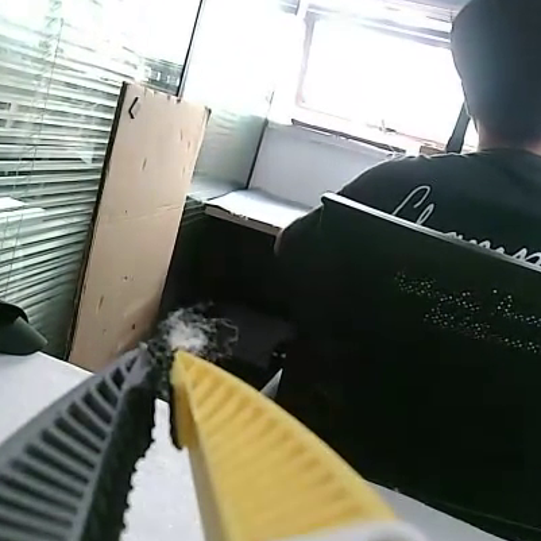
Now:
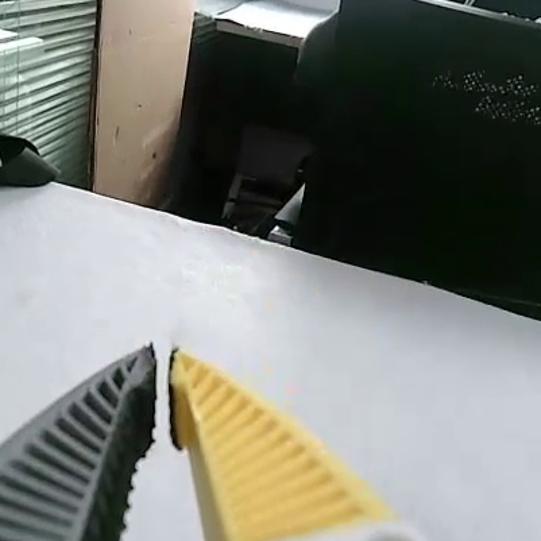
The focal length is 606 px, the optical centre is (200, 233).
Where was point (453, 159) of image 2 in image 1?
[419, 365]
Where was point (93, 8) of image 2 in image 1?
[96, 187]
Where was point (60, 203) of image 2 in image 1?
[42, 373]
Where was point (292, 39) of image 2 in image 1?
[273, 228]
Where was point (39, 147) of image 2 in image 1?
[26, 311]
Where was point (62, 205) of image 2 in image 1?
[45, 376]
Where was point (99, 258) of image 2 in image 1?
hidden
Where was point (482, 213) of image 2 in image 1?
[447, 420]
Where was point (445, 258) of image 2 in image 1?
[413, 462]
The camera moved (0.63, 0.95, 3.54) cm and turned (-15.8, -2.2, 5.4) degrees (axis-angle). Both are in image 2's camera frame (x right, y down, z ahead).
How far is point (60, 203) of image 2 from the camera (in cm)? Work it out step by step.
In image 1: (42, 373)
Lens distortion: small
With the camera's turn undone = (42, 373) rotated by (15.8, 2.2, -5.4) degrees = (76, 216)
Disparity in x = 76 - 60 = 16 px
Pixels from centre = 76 - 200 = -124 px
Depth = (focal length × move right - pixels from centre × move ahead) / disparity = (606 × 0.63 - (-124) × 3.54) / 16 = (381.78 - (-438.96)) / 16 = 820.74 / 16 = 51.3 cm
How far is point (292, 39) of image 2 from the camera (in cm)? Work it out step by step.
In image 1: (273, 228)
Lens distortion: small
With the camera's turn undone = (273, 228) rotated by (15.8, 2.2, -5.4) degrees = (292, 47)
Disparity in y = 47 - 39 = 8 px, too small to triangulate
Estimated depth ≈ 154.9 cm
